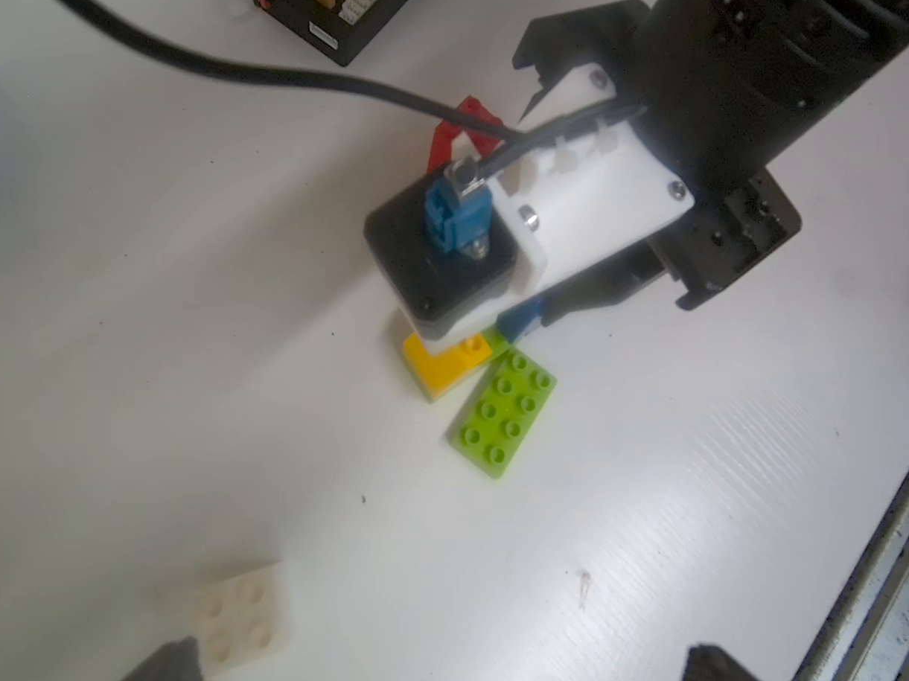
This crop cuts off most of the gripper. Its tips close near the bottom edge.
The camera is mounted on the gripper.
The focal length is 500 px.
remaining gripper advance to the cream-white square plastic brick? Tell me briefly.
7.8 cm ahead.
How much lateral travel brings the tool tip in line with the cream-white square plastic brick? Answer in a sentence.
My estimate is 8.1 cm left.
